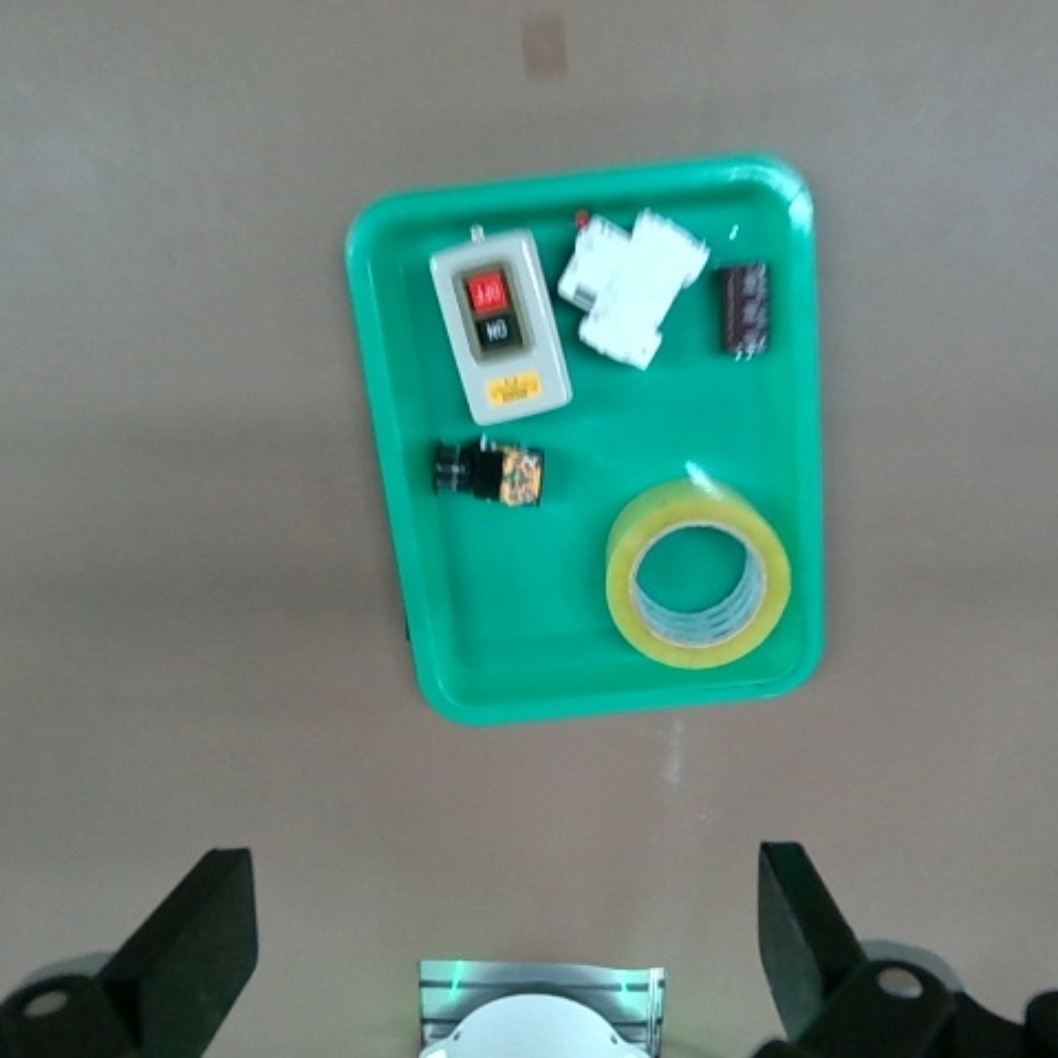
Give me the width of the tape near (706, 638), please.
11.0 cm.
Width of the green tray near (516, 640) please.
26.2 cm.
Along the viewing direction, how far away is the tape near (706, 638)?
53.8 cm.
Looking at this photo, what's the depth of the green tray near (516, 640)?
58.0 cm.
